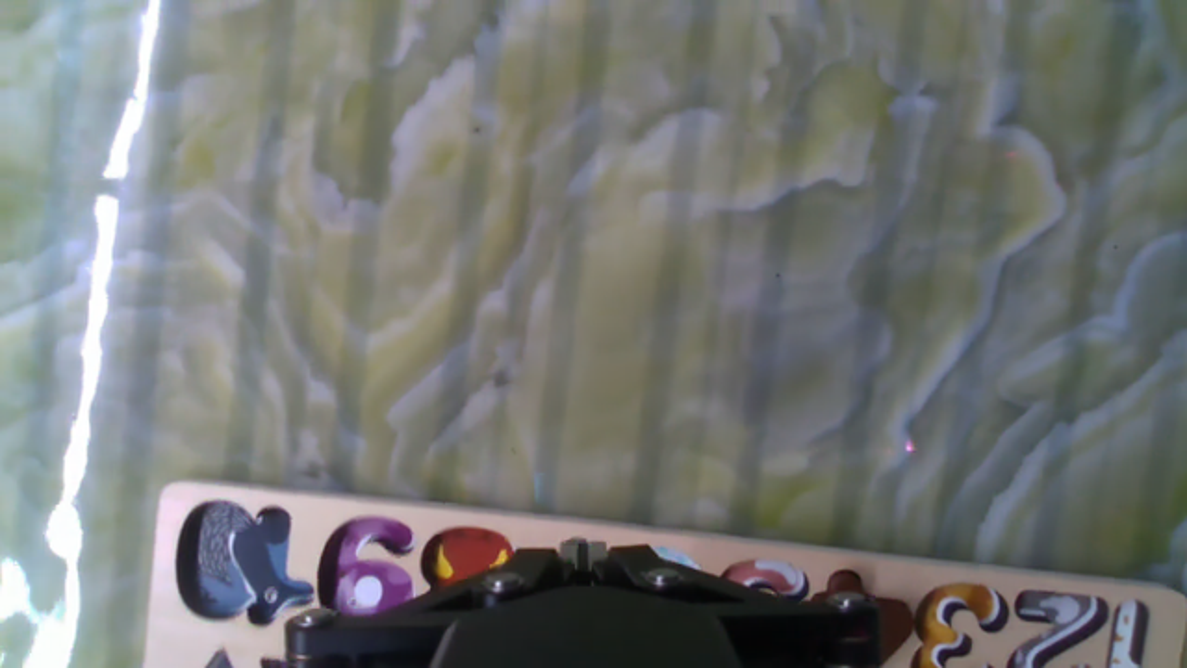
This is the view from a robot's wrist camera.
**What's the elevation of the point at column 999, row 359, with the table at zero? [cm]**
0.0

